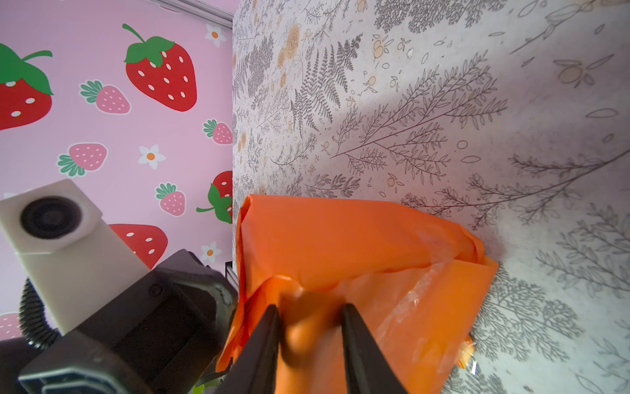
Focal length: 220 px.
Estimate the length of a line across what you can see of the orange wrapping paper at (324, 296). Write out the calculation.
Actual size ~ 14.6 cm
Endpoints: (239, 284), (474, 318)
Size in the image = sqrt((474 - 239)**2 + (318 - 284)**2) = 237 px
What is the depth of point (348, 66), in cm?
25.1
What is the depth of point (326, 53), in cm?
28.4
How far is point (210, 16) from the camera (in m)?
0.669
